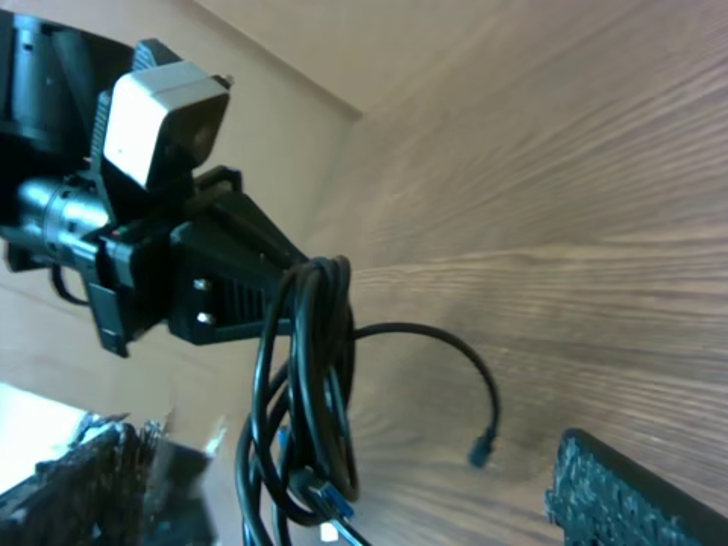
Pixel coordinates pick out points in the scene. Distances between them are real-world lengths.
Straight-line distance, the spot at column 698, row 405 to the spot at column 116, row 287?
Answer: about 26.8cm
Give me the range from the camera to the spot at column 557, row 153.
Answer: about 39.9cm
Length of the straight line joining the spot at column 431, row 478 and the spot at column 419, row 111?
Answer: about 54.3cm
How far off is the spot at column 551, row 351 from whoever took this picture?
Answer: about 31.6cm
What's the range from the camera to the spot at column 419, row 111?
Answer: about 73.6cm
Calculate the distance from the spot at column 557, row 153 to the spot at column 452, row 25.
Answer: about 40.5cm
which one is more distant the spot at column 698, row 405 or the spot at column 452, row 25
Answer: the spot at column 452, row 25
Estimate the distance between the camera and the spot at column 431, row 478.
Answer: about 36.3cm
